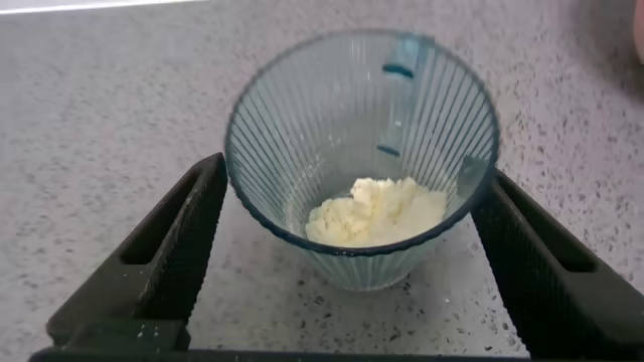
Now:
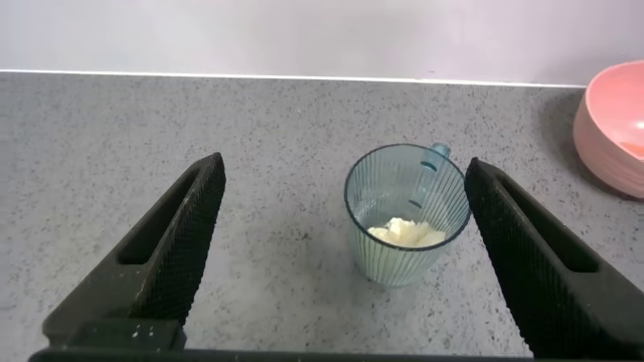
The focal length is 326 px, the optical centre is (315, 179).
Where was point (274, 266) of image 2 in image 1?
hidden
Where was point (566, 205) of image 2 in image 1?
[618, 146]
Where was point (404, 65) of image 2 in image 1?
out of view
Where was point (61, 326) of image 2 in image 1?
on the gripper
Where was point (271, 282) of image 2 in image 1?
hidden
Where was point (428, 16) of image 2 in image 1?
out of view
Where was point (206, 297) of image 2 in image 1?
hidden
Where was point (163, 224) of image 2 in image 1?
on the gripper
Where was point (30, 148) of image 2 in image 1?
out of view
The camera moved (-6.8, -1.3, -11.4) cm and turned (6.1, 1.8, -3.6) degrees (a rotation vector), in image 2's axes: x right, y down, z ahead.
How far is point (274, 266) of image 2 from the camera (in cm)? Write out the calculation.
Match in image 1: hidden, so can't triangulate
Depth ≈ 30.9 cm
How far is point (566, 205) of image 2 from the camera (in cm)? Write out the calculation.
Match in image 1: (618, 146)
Lens distortion: small
With the camera's turn undone = (618, 146) rotated by (-6.1, -1.8, 3.6) degrees = (599, 199)
Shift in x = 599 − 566 = 33 px
Pixels from centre = 599 − 315 = 284 px
Depth = (focal length × move right − pixels from centre × move ahead) ÷ shift = (326 × (-6.8) − 284 × (-11.4)) ÷ 33 = (-2216.8 − (-3237.6)) ÷ 33 = 1020.8 ÷ 33 = 30.9 cm
